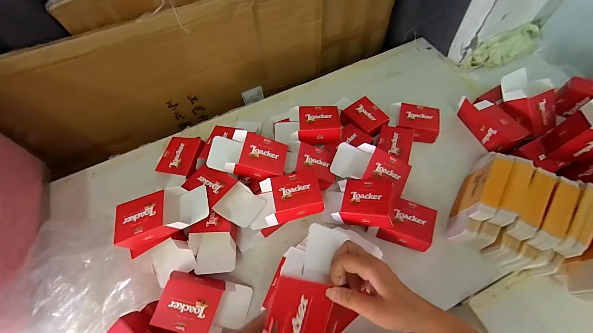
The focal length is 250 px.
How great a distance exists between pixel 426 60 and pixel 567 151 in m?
0.42

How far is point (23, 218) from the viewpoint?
58.0 cm

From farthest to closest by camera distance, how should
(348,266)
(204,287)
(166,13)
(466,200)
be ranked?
(166,13) → (466,200) → (204,287) → (348,266)

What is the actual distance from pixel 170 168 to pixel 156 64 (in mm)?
329

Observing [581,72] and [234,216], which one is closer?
[234,216]

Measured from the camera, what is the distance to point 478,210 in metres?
0.49

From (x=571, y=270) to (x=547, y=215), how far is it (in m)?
0.10

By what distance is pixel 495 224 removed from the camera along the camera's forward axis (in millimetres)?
505

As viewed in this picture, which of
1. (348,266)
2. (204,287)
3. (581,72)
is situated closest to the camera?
(348,266)

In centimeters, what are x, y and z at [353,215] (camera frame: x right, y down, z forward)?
(11.9, 10.2, 53.2)

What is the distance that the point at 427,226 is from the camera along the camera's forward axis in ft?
1.73

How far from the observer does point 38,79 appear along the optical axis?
0.62 metres

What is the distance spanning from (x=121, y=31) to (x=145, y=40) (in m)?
0.05

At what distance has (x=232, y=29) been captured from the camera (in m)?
0.69

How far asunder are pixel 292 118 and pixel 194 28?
0.34 metres

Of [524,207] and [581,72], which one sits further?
[581,72]

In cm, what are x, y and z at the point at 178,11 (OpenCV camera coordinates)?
(-28.6, -37.5, 61.7)

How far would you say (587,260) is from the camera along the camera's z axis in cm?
43.3

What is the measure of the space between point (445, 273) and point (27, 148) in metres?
1.10

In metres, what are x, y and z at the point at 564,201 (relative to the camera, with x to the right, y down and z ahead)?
(0.500, 0.066, 0.476)

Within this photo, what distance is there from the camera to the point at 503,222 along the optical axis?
0.49 metres

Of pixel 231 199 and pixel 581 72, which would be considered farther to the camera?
pixel 581 72

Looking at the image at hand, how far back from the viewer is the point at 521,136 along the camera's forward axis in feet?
1.95
